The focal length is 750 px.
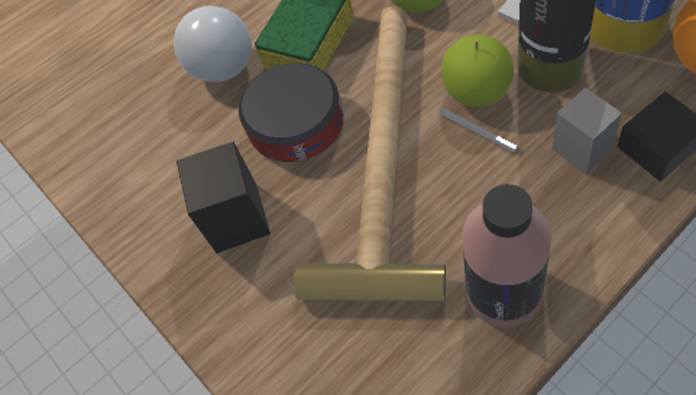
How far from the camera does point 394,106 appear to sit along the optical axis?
627 mm

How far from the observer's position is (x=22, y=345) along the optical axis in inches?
56.22

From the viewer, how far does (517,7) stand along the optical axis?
682mm

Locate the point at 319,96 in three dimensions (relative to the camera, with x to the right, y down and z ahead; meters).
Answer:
(-0.024, -0.085, 0.629)

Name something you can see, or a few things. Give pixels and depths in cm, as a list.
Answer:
- can (291, 112): 62.5 cm

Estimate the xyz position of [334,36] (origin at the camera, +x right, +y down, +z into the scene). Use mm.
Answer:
(-12, -147, 686)

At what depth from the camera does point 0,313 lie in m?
1.47

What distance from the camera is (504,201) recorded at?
0.44m

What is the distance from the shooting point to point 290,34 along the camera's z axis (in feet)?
2.19

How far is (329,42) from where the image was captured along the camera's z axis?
0.68 m

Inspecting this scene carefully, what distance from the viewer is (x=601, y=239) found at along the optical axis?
561 mm

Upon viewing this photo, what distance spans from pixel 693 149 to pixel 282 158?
0.34m
